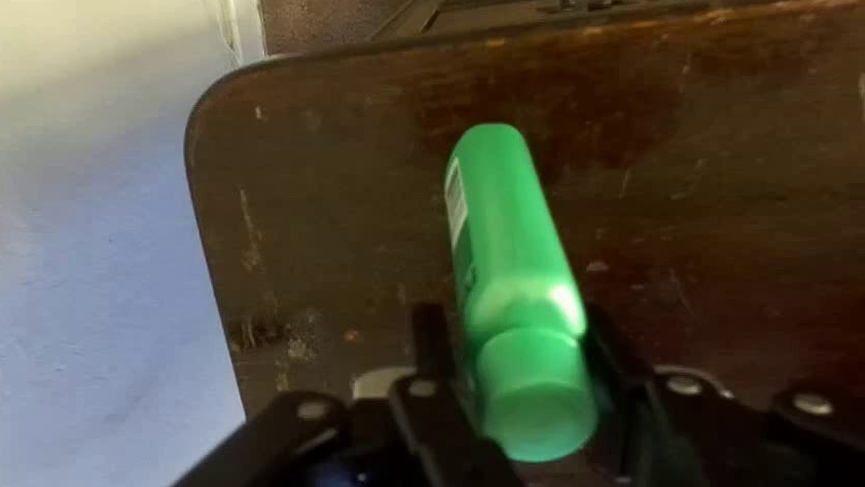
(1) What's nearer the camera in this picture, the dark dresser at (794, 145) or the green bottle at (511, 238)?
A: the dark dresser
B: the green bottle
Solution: B
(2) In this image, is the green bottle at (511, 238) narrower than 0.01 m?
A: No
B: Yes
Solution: A
